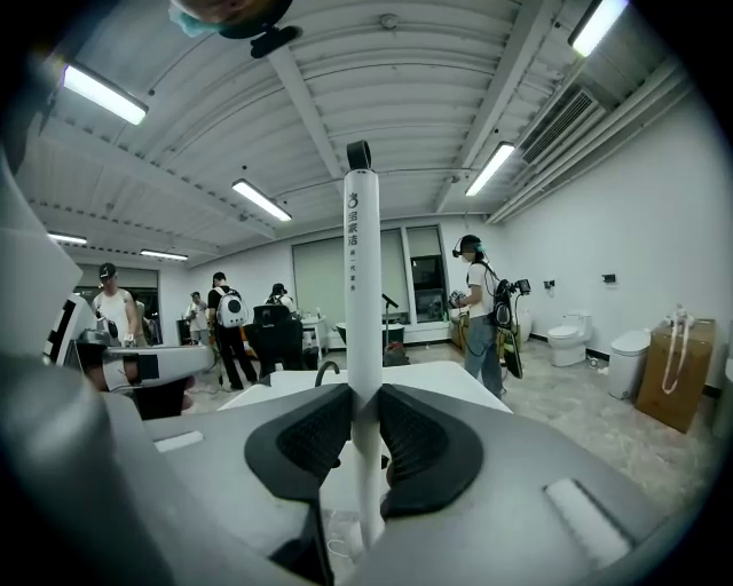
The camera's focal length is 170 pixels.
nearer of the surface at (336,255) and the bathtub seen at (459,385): the bathtub seen at (459,385)
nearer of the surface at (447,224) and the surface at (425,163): the surface at (425,163)
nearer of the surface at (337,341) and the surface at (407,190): the surface at (407,190)
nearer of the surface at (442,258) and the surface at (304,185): the surface at (304,185)
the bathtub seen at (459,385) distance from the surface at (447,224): 335 cm
